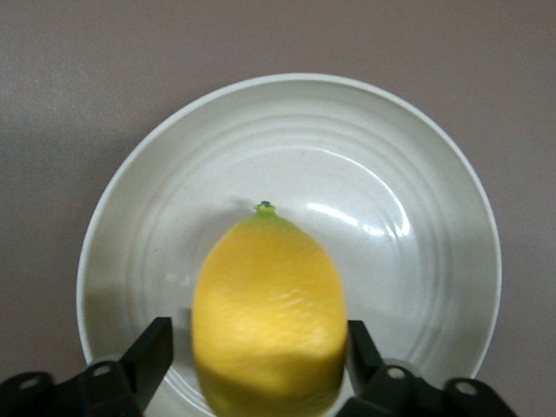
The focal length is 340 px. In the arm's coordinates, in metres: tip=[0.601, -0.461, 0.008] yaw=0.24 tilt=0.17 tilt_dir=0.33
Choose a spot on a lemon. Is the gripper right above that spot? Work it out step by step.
Lemon: at (269, 321)
Spot straight below the gripper: (259, 339)
Error right in the image ~ -0.001 m
Error up in the image ~ 0.029 m
Image right, in the arm's axes = (cos(yaw), sin(yaw)) = (cos(0.24), sin(0.24)) = (0.971, 0.238)
Image up, in the arm's axes = (-sin(yaw), cos(yaw)) = (-0.238, 0.971)
Move = error right * image right + error up * image up = -0.001 * (0.971, 0.238) + 0.029 * (-0.238, 0.971) = (-0.008, 0.028) m
Target = tip + move = (0.601, -0.461) + (-0.008, 0.028) = (0.593, -0.433) m
Length of the move = sqrt((-0.008)**2 + 0.028**2) = 0.029 m
Lined up (within 0.02 m)? 0.029 >= 0.02, so no
